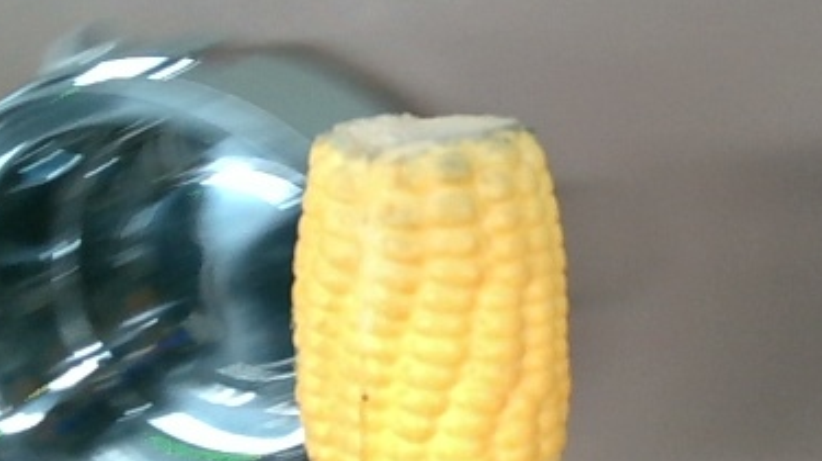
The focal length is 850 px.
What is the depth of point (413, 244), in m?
0.116
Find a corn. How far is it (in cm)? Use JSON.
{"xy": [430, 251], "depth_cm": 11.6}
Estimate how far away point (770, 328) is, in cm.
46.0
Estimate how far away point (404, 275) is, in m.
0.117
